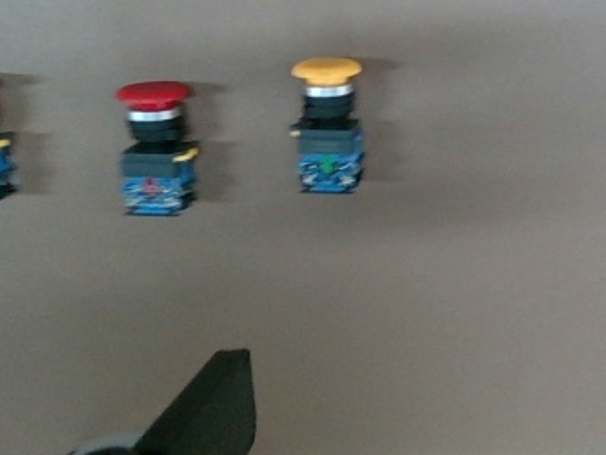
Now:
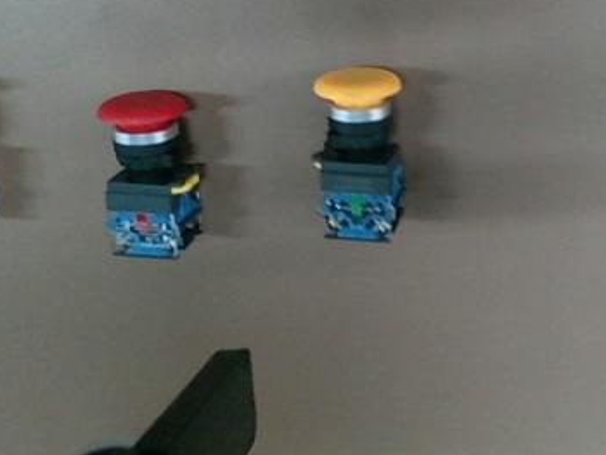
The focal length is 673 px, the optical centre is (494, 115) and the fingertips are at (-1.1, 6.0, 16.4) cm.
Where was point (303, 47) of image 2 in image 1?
[283, 45]
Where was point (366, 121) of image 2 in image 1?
[334, 96]
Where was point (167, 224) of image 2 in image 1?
[170, 187]
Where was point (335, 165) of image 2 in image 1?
[309, 132]
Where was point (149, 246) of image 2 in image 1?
[154, 206]
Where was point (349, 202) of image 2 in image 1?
[320, 162]
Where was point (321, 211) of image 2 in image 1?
[297, 172]
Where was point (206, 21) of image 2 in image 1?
[204, 25]
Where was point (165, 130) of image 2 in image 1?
[170, 110]
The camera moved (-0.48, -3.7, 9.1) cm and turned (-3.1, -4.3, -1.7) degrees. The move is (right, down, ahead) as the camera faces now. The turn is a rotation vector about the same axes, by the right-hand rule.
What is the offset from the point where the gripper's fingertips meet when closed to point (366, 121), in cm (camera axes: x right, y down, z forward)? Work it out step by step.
In image 1: (334, 96)
Lens distortion: small
Without the rotation = (334, 96) rotated by (3.1, 4.3, 1.7) degrees = (387, 56)
Parallax in y = 56 - 121 = -65 px
Pixels from centre = 56 - 115 = -59 px
Depth = (focal length × move down - pixels from centre × move ahead) / parallax = (673 × (-3.7) - (-59) × 9.1) / (-65) = (-2490.1 - (-536.9)) / (-65) = -1953.2 / (-65) = 30.0 cm
Right of the camera = (x - centre x) × depth / focal length = (366 - 494) × 30.0 / 673 = -5.7 cm
Down from the camera = (y - centre y) × depth / focal length = (121 - 115) × 30.0 / 673 = 0.3 cm
Offset = (right, down, depth) - fingertips = (-5.7, 0.3, 30.0) - (-1.1, 6.0, 16.4) = (-4.6, -5.7, 13.6) cm
Between the fingers? no
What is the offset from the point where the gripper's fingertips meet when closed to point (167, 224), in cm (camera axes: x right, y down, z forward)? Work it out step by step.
In image 1: (170, 187)
Lens distortion: small
Without the rotation = (170, 187) rotated by (3.1, 4.3, 1.7) degrees = (230, 140)
Parallax in y = 140 - 224 = -84 px
Pixels from centre = 140 - 115 = 25 px
Depth = (focal length × move down - pixels from centre × move ahead) / parallax = (673 × (-3.7) - 25 × 9.1) / (-84) = (-2490.1 - 227.5) / (-84) = -2717.6 / (-84) = 32.4 cm
Right of the camera ≈ -15.9 cm
Down from the camera ≈ 5.3 cm
Offset = (right, down, depth) - fingertips = (-15.9, 5.3, 32.4) - (-1.1, 6.0, 16.4) = (-14.8, -0.7, 16.0) cm
Between the fingers? no
